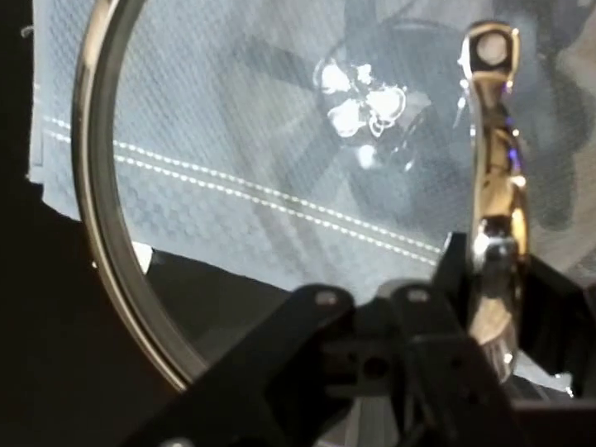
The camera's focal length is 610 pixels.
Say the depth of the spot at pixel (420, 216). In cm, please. That's 34.0 cm.
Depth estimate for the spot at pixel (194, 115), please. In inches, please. I'd say 13.8 in.
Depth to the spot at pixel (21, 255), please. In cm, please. Depth: 44.1 cm.
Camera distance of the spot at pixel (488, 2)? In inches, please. 11.0 in from the camera.
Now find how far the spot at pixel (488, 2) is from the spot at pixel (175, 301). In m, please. About 0.276 m.
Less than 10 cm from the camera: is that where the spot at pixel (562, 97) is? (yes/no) no
